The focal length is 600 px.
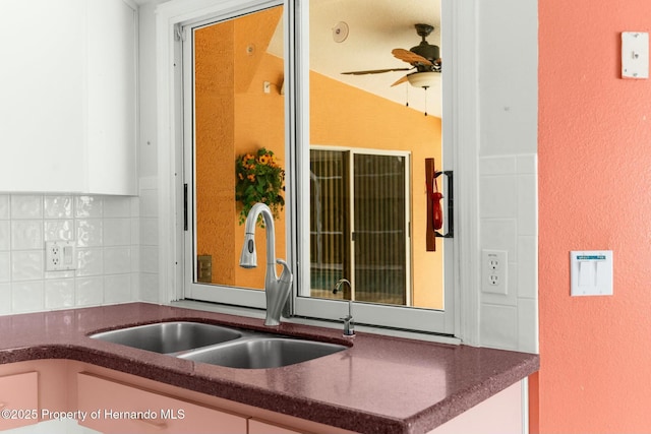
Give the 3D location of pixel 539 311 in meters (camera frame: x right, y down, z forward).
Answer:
(0.53, 0.23, 1.49)

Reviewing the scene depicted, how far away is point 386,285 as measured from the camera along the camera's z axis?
113 inches

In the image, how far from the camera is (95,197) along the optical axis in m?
2.40

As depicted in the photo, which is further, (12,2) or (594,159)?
(12,2)

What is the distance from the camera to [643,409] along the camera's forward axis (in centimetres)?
150

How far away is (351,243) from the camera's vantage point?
3275 millimetres

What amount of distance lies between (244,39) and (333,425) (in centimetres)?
187

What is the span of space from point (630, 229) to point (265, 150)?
4.93ft

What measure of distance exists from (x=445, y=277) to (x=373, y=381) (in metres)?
0.49

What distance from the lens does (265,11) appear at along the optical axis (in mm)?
2209

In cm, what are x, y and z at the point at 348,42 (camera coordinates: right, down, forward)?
(11, -80, 276)

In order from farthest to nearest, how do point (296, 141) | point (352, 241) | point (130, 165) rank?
point (352, 241) > point (130, 165) > point (296, 141)

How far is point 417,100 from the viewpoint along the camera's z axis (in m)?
1.94

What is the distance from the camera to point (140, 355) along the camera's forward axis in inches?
60.1

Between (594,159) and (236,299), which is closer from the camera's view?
(594,159)

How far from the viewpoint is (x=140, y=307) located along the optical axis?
2352 mm

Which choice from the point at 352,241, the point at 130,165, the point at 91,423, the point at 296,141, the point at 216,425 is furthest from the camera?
the point at 352,241

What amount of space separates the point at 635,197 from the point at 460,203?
16.9 inches

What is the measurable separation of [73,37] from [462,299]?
158 centimetres

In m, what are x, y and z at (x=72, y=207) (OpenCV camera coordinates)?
(-0.98, -0.04, 2.33)

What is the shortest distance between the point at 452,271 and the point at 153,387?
2.74ft

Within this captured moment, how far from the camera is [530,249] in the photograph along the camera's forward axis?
149cm
